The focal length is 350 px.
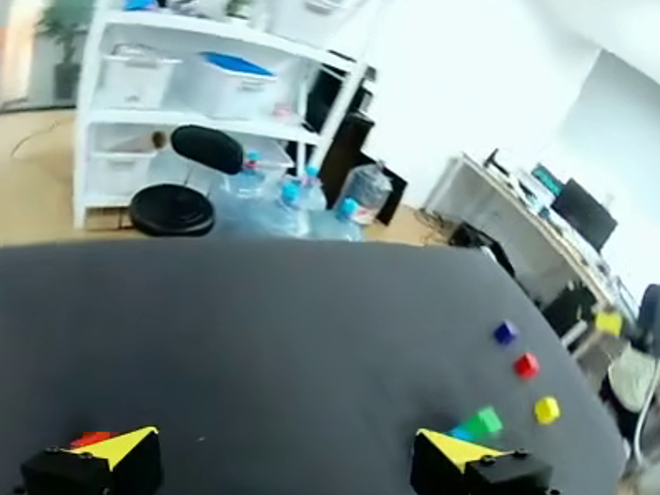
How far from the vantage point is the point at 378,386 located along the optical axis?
37.8 centimetres

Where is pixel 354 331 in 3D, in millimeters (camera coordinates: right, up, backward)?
(33, -106, -436)

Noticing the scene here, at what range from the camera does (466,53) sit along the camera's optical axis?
2.172 m

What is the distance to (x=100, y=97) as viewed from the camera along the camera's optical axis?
108.7cm

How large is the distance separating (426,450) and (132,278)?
357 mm

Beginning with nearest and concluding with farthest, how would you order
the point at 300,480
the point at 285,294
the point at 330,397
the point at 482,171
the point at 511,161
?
the point at 300,480 → the point at 330,397 → the point at 285,294 → the point at 482,171 → the point at 511,161

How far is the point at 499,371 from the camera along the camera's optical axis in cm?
51.0

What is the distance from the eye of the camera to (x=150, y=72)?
1107mm

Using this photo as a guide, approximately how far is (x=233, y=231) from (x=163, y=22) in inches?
36.04

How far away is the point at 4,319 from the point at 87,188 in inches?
52.80

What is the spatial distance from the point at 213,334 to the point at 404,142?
2.481m

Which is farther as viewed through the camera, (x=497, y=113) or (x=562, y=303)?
(x=497, y=113)

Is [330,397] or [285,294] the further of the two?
[285,294]

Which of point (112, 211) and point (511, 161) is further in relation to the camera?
point (511, 161)

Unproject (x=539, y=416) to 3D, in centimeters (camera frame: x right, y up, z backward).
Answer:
(35.8, -25.5, -45.5)

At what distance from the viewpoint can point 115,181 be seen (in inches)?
50.82

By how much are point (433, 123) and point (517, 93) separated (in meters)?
0.938

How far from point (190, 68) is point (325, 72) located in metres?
0.806

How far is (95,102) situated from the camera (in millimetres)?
1090

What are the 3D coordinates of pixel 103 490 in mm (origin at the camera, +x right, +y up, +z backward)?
(-52, -55, -53)

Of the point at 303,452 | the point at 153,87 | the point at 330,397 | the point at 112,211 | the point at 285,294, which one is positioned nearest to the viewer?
the point at 303,452

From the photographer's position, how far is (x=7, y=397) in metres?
0.178

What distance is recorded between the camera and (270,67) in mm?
1698
